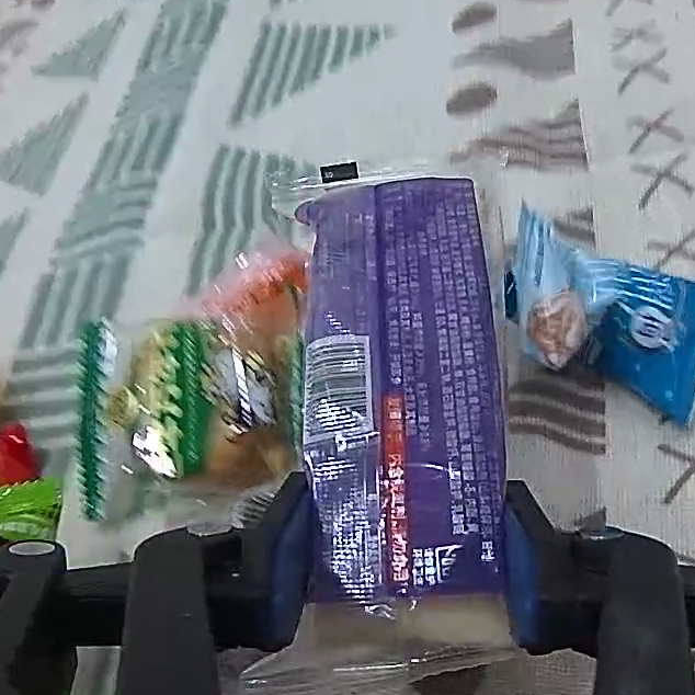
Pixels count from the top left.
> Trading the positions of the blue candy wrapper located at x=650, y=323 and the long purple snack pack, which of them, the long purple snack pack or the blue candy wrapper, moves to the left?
The blue candy wrapper.
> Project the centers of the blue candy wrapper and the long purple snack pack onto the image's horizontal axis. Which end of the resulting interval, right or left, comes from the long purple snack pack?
Left.
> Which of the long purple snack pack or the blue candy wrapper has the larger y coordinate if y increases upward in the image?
The blue candy wrapper.
